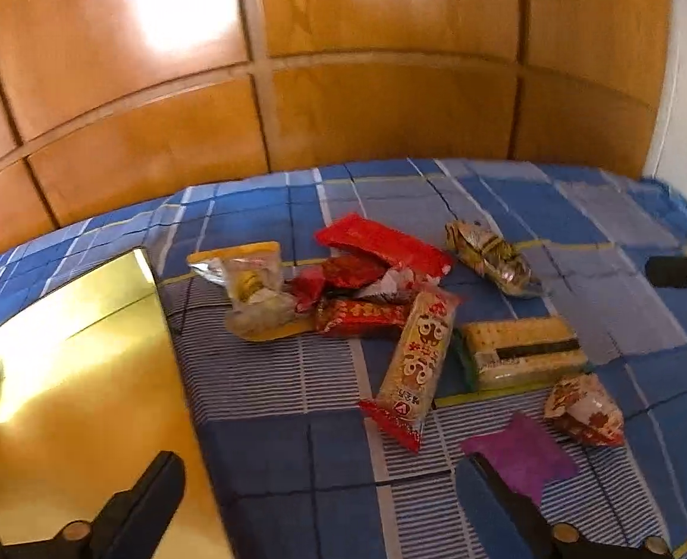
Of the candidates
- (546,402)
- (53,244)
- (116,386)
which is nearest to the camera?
(546,402)

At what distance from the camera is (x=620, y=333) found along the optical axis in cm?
25.8

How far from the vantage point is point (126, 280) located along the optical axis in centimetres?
27.6

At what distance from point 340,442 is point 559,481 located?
14.0cm

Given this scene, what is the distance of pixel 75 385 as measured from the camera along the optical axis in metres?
0.230

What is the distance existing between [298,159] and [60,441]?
0.461 m

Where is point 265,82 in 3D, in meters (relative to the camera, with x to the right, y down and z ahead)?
(-0.098, -0.273, 0.439)

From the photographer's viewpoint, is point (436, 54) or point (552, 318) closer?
point (552, 318)

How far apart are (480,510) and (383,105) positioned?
509 mm

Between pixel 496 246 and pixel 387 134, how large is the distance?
0.291 metres

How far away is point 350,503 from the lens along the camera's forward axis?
16.6cm

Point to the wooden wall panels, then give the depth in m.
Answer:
[382,55], 0.434 m

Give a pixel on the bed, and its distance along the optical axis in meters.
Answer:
(311, 531), 0.153 meters

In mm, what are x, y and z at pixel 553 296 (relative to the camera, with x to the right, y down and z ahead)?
(190, 7, 293)

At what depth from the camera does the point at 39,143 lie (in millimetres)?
385

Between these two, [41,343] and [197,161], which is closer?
[41,343]

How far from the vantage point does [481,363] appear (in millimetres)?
221

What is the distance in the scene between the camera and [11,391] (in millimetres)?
226

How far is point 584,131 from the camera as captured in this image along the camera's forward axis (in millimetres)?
527
